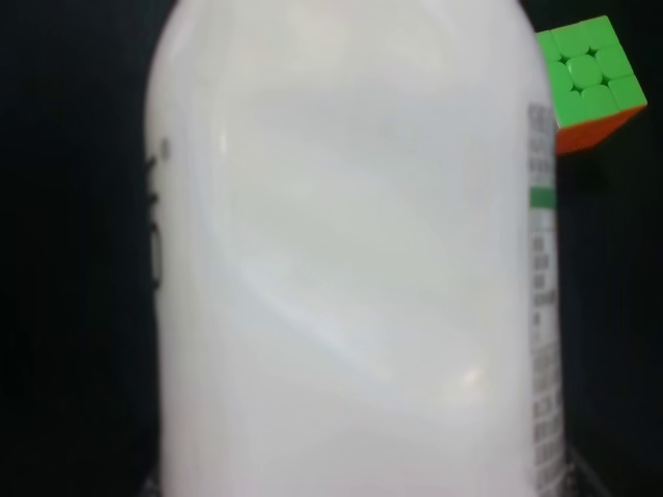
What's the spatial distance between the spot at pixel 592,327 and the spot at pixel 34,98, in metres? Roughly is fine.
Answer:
0.33 metres
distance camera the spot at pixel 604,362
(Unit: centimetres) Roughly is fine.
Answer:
35 centimetres
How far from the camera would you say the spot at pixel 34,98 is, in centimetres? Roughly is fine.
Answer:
34 centimetres
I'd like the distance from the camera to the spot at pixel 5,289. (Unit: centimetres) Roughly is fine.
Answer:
32 centimetres
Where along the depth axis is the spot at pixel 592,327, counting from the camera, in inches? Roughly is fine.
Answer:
14 inches
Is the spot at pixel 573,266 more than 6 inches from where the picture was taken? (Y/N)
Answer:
Y
